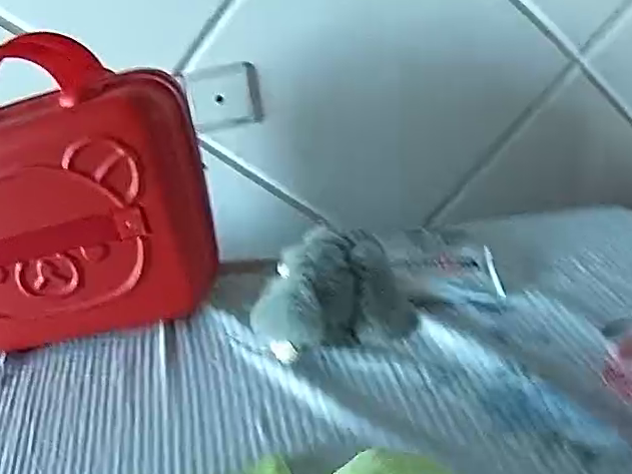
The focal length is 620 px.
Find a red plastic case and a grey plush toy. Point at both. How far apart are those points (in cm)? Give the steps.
Red plastic case: at (56, 216), depth ≈ 48.0 cm
Grey plush toy: at (335, 293), depth ≈ 51.3 cm
Gap in the image plane ≈ 25.5 cm
Depth gap = 51.3 − 48.0 = 3.3 cm
Straight-line distance = √(gap in the image plane² + depth gap²) = √(25.5² + 3.3²) = 25.7 cm
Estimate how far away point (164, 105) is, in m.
0.47
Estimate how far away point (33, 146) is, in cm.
44.3
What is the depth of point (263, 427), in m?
0.46
